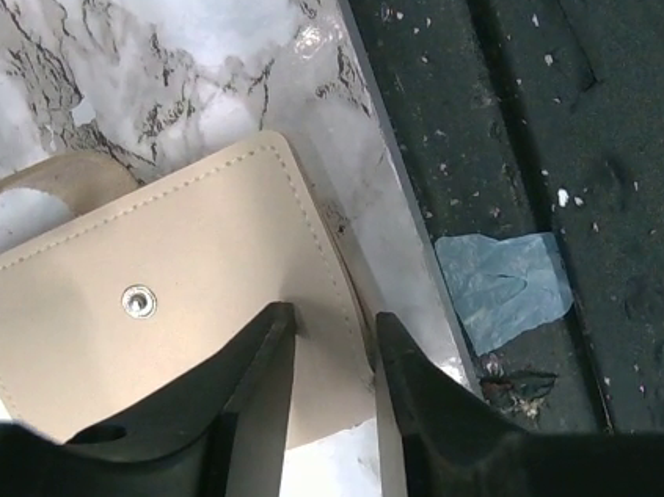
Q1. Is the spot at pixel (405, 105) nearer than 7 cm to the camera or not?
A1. no

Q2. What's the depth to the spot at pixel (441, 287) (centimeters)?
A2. 16.0

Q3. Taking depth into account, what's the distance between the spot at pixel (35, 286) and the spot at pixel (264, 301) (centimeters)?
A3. 6.3

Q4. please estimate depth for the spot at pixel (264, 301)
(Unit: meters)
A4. 0.155

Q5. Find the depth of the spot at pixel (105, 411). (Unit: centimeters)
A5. 17.2

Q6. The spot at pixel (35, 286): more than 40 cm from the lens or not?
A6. no

